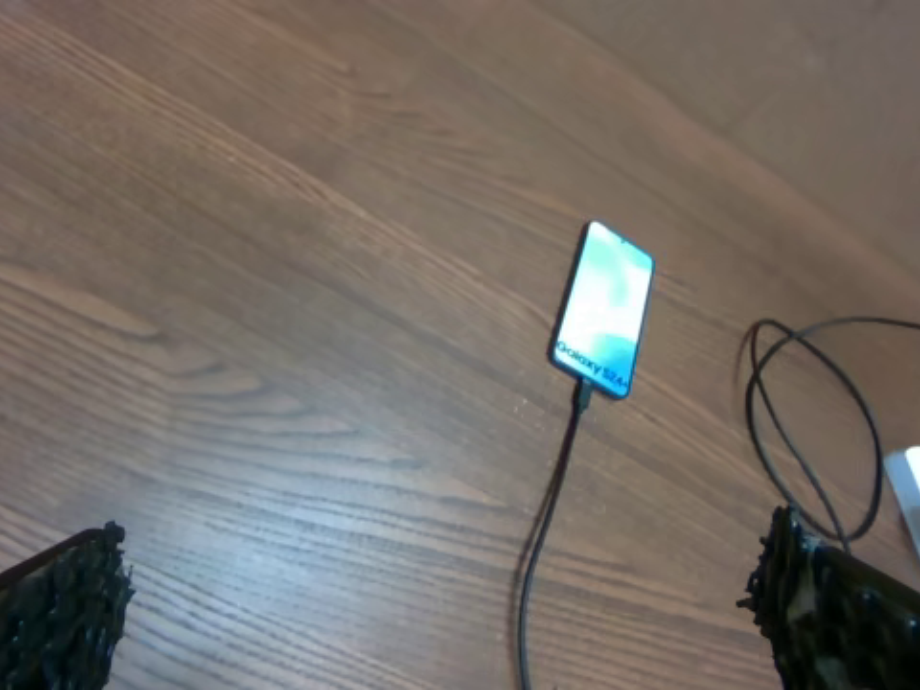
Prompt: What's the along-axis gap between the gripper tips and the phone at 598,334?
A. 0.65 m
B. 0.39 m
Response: B. 0.39 m

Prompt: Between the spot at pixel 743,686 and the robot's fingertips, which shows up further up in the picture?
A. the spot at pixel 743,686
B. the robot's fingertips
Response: B. the robot's fingertips

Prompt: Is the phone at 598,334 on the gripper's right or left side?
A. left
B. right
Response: B. right

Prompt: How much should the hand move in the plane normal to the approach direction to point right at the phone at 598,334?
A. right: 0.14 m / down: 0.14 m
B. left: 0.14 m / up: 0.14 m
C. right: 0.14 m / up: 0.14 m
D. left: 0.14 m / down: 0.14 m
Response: A. right: 0.14 m / down: 0.14 m

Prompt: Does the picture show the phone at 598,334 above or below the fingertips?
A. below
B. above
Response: B. above

